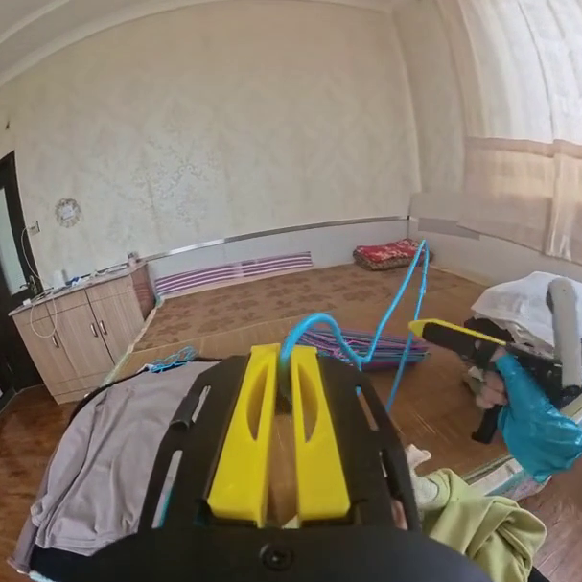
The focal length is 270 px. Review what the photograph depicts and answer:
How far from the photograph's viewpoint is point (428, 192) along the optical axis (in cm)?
207.2

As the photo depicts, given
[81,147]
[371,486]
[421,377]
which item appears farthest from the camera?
[81,147]

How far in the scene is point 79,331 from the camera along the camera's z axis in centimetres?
153.5

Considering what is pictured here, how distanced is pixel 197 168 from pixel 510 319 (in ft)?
6.72

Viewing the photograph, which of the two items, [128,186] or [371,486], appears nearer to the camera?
[371,486]

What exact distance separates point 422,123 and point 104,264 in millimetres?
2830

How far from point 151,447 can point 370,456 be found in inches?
24.89

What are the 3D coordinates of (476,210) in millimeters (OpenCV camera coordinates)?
(1234, -593, 1567)

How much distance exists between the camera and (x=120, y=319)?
1597 millimetres

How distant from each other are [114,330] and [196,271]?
744mm

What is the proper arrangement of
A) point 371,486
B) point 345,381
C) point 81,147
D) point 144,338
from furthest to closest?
point 81,147 → point 144,338 → point 345,381 → point 371,486

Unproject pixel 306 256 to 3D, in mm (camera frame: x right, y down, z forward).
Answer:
(123, -280, 2186)

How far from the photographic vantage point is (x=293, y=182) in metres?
2.04

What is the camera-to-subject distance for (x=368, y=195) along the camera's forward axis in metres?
2.19

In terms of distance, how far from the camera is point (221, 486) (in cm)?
5.6

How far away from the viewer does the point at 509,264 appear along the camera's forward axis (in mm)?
1325

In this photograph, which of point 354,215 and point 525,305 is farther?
point 354,215

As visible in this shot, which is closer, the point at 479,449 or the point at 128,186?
the point at 479,449

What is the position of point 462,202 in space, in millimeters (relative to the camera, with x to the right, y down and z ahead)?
(1210, -676, 1688)

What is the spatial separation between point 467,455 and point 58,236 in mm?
2702

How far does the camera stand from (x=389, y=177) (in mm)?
2180

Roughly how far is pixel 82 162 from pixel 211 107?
1.06 meters

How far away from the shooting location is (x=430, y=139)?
1.91 m
